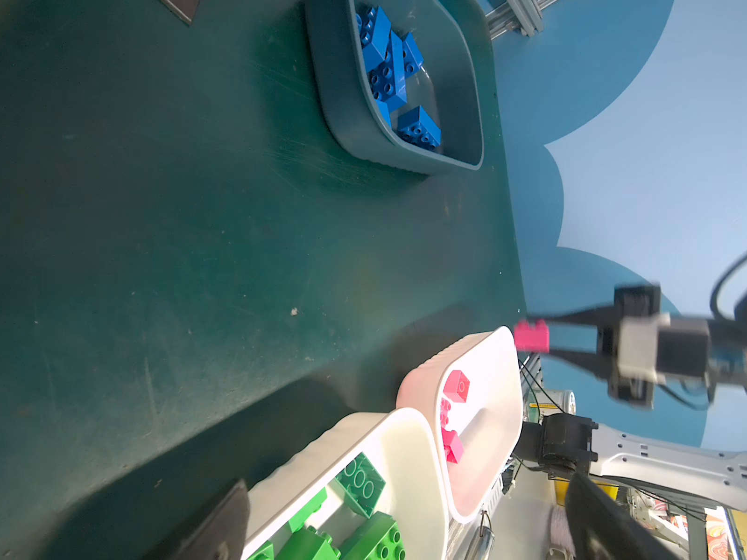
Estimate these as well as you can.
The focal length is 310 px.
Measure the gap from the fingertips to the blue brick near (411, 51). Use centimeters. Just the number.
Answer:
39.7
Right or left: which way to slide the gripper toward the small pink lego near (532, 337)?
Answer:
right
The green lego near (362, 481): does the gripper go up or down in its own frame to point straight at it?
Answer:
down
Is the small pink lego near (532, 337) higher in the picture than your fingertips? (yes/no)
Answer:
Yes
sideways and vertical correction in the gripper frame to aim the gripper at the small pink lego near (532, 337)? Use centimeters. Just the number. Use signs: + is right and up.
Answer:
(12.5, -8.3)
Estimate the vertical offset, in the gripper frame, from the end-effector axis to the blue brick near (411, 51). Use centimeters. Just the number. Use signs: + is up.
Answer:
16.1
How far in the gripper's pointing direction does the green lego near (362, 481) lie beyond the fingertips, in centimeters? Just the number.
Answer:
11.4
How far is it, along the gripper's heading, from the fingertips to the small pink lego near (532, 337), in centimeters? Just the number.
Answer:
19.8
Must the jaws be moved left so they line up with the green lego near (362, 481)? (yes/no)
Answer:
Yes
